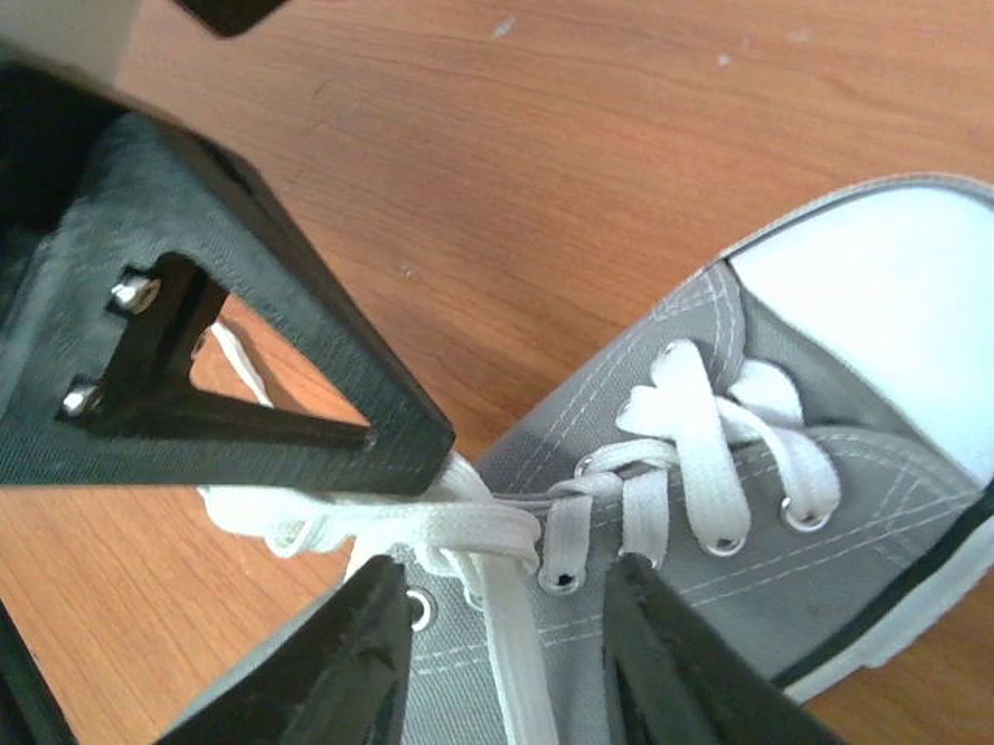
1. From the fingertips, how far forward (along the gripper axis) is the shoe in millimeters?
26mm
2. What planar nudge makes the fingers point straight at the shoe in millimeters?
right: 51mm, up: 12mm
